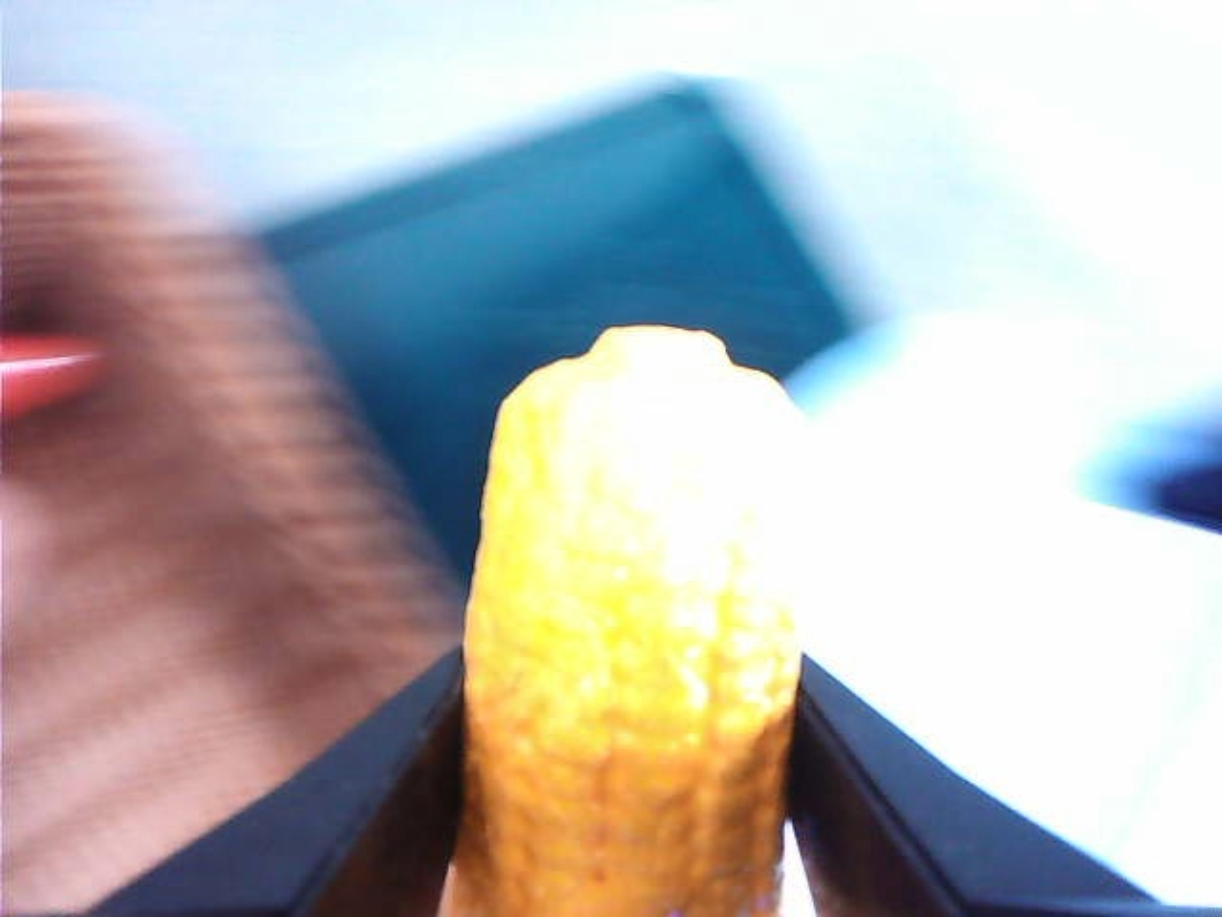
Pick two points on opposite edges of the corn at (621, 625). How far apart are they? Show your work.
Real size ≈ 3.7 cm
Opposite edges: (466, 613), (801, 641)
Size in the image = sqrt((801 - 466)^2 + (641 - 613)^2) = 336 px
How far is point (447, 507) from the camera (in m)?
0.298
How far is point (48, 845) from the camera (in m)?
0.220
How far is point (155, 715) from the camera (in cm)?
23.8
